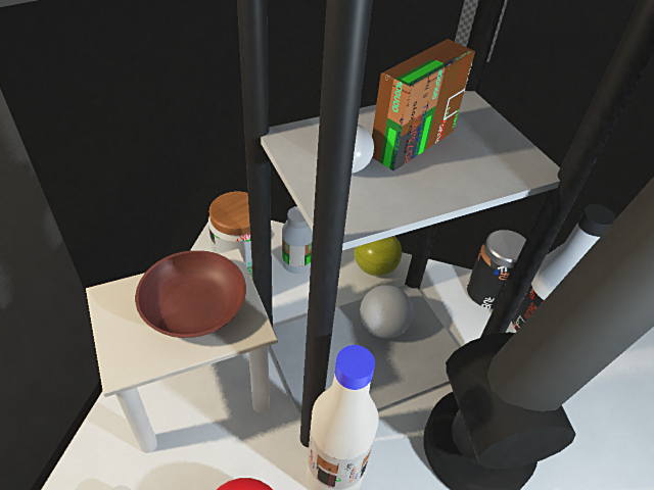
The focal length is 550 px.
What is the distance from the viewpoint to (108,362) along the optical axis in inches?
19.97

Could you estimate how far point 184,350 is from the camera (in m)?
0.52

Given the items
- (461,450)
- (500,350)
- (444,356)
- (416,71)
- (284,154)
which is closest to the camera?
(416,71)

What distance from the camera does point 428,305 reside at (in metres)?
0.75

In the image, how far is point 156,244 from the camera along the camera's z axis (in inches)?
66.40

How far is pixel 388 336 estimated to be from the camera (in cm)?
68.5

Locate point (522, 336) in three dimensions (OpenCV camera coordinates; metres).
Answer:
(0.166, 0.078, 0.478)

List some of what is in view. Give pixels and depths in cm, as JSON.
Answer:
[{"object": "bottle", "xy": [296, 243], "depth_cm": 74.2}, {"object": "bowl", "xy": [190, 294], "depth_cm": 56.2}, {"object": "ball", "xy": [386, 311], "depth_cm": 66.9}, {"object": "box", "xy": [419, 102], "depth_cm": 42.2}]

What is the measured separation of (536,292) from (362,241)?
322 mm

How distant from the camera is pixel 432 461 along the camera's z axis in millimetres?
600

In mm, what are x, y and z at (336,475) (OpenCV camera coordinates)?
(9, 217, 523)

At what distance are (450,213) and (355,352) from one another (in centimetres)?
13.1

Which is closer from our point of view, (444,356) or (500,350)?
(500,350)

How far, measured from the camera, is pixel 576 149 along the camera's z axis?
1.431ft

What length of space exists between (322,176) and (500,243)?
439 millimetres

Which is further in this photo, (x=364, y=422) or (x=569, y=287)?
(x=364, y=422)

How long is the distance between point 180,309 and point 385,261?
308 millimetres

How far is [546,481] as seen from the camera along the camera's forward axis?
2.003ft
